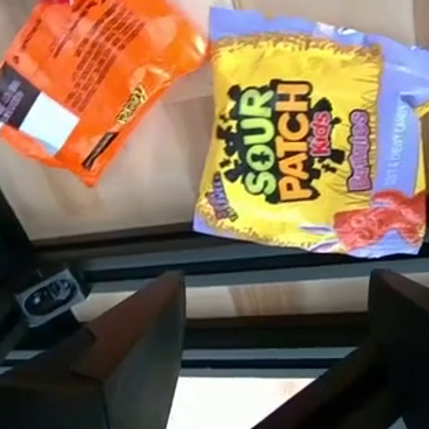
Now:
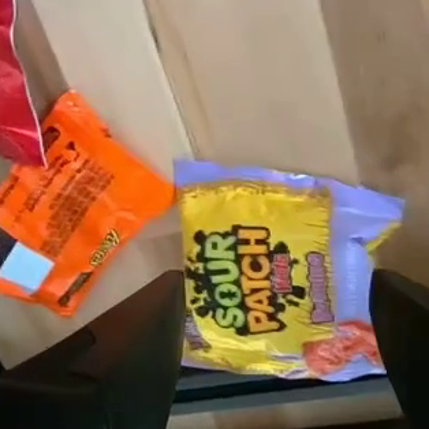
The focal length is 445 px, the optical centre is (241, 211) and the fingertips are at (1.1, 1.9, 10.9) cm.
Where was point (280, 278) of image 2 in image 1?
[319, 140]
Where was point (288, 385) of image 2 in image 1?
[313, 262]
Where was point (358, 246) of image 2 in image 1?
[408, 107]
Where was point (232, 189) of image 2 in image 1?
[273, 44]
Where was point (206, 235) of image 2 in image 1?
[242, 90]
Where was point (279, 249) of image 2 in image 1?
[321, 106]
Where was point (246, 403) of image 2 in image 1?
[266, 279]
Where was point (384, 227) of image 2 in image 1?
out of view
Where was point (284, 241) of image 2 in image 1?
[328, 97]
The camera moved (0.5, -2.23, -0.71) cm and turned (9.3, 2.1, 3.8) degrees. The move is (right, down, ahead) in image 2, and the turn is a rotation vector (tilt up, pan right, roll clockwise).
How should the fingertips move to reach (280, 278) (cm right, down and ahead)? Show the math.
In image 1: (319, 140)
Lens distortion: small
Without the rotation = (319, 140) rotated by (-9.3, -2.1, -3.8) degrees = (299, 209)
Shift in y = 209 - 278 = -69 px
Pixels from centre = 209 - 211 = -2 px
Depth = (focal length * move down - pixels from centre * move ahead) / shift = (445 * (-2.23) - (-2) * (-0.71)) / (-69) = (-992.35 - 1.42) / (-69) = -993.77 / (-69) = 14.4 cm
Right of the camera = (x - centre x) * depth / focal length = (280 - 241) * 14.4 / 445 = 1.3 cm
Down from the camera = (y - centre y) * depth / focal length = (278 - 211) * 14.4 / 445 = 2.2 cm
From the fingertips = (right, down, depth) - fingertips = (1.3, 2.2, 14.4) - (1.1, 1.9, 10.9) = (0.2, 0.3, 3.5) cm
Would the fingertips close on that exact spot? no
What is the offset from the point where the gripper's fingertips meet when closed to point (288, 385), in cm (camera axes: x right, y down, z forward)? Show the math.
In image 1: (313, 262)
Lens distortion: small
Without the rotation = (313, 262) rotated by (-9.3, -2.1, -3.8) degrees = (304, 332)
Shift in y = 332 - 385 = -53 px
Pixels from centre = 332 - 211 = 121 px
Depth = (focal length * move down - pixels from centre * move ahead) / shift = (445 * (-2.23) - 121 * (-0.71)) / (-53) = (-992.35 - (-85.91)) / (-53) = -906.44 / (-53) = 17.1 cm
Right of the camera = (x - centre x) * depth / focal length = (288 - 241) * 17.1 / 445 = 1.8 cm
Down from the camera = (y - centre y) * depth / focal length = (385 - 211) * 17.1 / 445 = 6.7 cm
From the fingertips = (right, down, depth) - fingertips = (1.8, 6.7, 17.1) - (1.1, 1.9, 10.9) = (0.7, 4.8, 6.2) cm
Would the fingertips close on that exact spot? no
